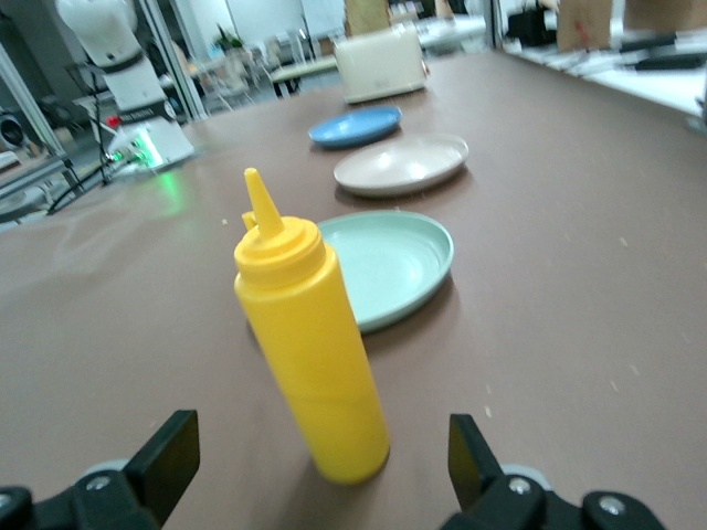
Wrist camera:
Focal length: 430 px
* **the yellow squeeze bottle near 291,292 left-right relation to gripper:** left
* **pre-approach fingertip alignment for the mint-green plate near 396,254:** right: 0.054 meters and up: 0.040 meters
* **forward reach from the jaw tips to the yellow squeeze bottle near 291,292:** 0.016 meters
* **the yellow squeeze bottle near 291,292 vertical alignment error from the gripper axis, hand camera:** up: 0.048 meters
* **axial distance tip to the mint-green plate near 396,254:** 0.277 meters
